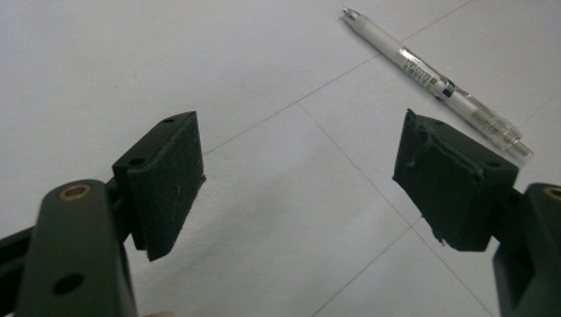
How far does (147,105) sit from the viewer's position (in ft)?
0.532

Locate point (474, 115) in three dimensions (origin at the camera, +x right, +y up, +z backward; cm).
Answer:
(11.6, 2.5, -16.9)

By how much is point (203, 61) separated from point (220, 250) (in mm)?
116

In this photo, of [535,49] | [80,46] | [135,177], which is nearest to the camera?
[135,177]

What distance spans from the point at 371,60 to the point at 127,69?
15.5cm

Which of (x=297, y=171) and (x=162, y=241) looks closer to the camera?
(x=162, y=241)

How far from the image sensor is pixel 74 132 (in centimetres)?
15.1

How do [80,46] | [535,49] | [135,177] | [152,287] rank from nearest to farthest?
[135,177], [152,287], [80,46], [535,49]

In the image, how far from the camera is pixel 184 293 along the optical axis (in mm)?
121

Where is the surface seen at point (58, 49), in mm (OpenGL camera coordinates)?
(-136, 67, -175)

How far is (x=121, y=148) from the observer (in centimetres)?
14.9

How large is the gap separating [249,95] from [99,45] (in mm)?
102

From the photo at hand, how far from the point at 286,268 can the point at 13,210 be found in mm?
128

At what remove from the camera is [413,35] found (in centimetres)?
20.3

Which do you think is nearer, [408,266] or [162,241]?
[162,241]

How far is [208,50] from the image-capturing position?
0.604ft

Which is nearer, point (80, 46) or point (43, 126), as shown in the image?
point (43, 126)

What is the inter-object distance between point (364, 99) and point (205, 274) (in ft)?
0.430

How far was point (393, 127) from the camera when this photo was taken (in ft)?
0.551

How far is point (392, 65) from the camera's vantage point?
190 mm

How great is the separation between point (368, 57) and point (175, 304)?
180mm

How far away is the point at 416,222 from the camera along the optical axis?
14.4 centimetres

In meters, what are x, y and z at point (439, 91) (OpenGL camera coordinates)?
(0.099, 0.041, -0.175)
